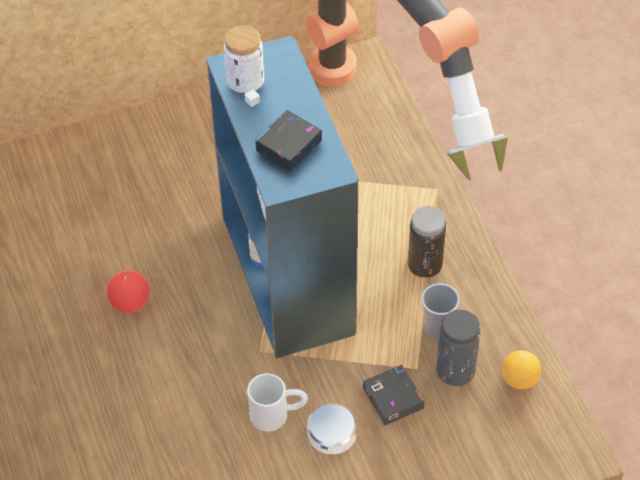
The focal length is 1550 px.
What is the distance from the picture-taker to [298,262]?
2569mm

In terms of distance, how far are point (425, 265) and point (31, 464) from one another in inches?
31.13

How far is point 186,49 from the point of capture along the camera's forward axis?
314.0cm

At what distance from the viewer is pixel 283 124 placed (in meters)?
2.48

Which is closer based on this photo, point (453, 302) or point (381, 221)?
point (453, 302)

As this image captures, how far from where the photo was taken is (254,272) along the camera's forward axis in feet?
9.46

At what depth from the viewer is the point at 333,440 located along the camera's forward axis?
8.664ft

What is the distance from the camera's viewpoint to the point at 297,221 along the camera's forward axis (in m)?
2.48

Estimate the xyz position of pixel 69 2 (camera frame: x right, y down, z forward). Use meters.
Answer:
(-0.474, -0.450, 2.927)

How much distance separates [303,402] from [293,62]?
0.58 metres

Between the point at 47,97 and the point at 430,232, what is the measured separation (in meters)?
0.86

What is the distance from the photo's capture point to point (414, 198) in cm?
299.4

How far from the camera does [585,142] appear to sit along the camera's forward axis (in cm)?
393.7

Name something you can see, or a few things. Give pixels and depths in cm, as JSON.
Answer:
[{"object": "box", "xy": [288, 140], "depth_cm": 246.4}, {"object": "can", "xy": [332, 429], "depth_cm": 265.3}]

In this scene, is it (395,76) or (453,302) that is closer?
(453,302)

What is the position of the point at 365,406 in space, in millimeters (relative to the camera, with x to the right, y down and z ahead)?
(80, 293, 2720)

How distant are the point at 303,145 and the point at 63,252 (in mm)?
679

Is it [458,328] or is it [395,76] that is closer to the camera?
[458,328]
